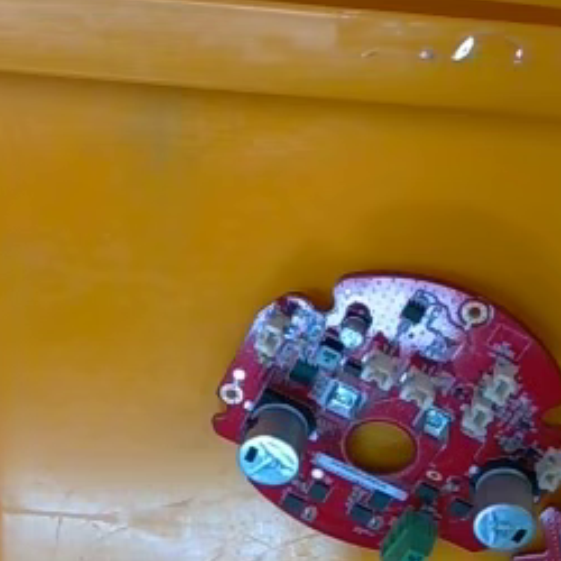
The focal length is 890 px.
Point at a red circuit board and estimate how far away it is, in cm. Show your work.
Pixel: (427, 362)
Edges: (247, 336), (550, 488)
Span in the image = √((550 − 247)² + (488 − 336)²) = 339 px
True span ≈ 8.9 cm
Depth = focal length × true span ÷ span in the image = 890 × 8.9 ÷ 339 = 23.4 cm
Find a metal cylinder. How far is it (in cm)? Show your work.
Pixel: (274, 443)
Edges: (261, 483), (284, 405)
Span in the image = √((284 − 261)² + (483 − 405)²) = 81 px
True span ≈ 2.0 cm
Depth = focal length × true span ÷ span in the image = 890 × 2.0 ÷ 81 = 22.0 cm
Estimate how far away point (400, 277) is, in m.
0.216
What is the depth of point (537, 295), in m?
0.231
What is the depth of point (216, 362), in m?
0.239
